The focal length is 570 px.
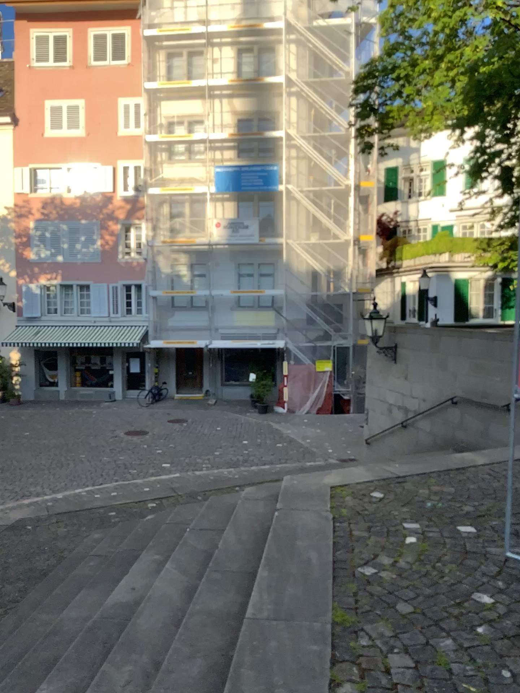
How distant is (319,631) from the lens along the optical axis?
222 cm

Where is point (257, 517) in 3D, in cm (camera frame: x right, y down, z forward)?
(-1, 122, 388)

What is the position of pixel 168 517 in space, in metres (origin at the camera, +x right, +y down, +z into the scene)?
(-0.78, 1.53, 4.86)

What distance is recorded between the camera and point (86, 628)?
312 cm

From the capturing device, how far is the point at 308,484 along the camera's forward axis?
13.9 ft

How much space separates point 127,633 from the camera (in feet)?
9.07

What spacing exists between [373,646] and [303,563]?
0.69m

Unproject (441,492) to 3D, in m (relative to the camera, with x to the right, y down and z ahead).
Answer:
(1.27, 1.07, 3.95)

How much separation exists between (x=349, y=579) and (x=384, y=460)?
2262 millimetres

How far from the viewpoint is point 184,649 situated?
236cm

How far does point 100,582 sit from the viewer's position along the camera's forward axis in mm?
3863

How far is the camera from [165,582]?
10.8ft

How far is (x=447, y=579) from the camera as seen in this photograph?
2730mm

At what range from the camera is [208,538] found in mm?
3762
